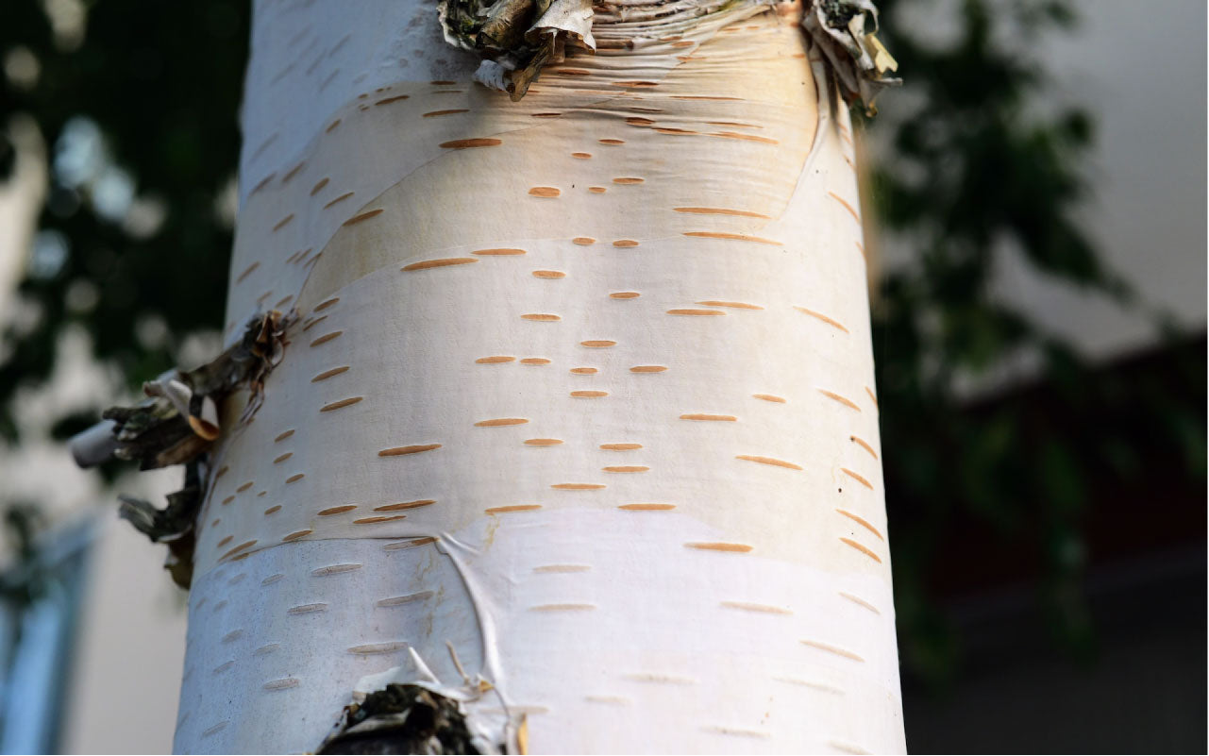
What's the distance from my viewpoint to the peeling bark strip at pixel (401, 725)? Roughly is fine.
It's roughly 20 inches from the lens.
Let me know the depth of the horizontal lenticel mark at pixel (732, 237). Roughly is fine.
Somewhere near 23 inches.
